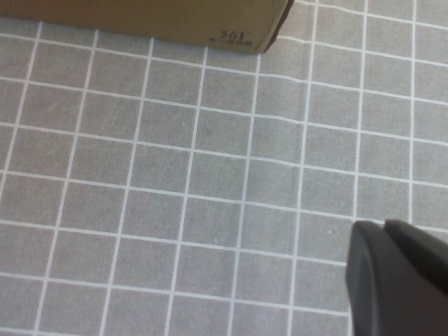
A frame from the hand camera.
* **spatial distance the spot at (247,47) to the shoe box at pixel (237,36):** 2.1 cm
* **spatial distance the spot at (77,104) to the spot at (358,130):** 24.4 cm
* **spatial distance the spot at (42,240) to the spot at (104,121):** 10.7 cm
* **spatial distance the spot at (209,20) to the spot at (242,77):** 6.5 cm
